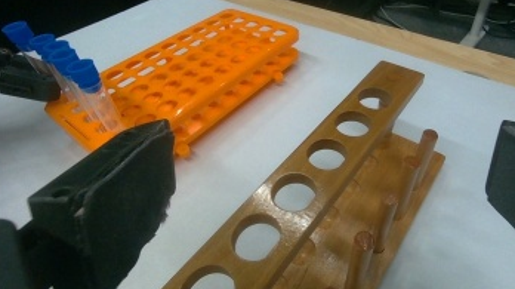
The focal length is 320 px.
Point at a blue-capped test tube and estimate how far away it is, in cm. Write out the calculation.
Pixel: (82, 70)
Endpoints: (86, 102), (107, 91)
Span in the image = √((107 - 86)² + (102 - 91)²) = 24 px
True span ≈ 1.6 cm
Depth = focal length × true span / span in the image = 320 × 1.6 / 24 = 21.3 cm
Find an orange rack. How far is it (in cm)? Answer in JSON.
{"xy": [187, 80], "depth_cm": 30.9}
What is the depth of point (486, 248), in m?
0.220
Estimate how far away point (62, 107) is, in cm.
28.7
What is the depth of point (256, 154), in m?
0.298
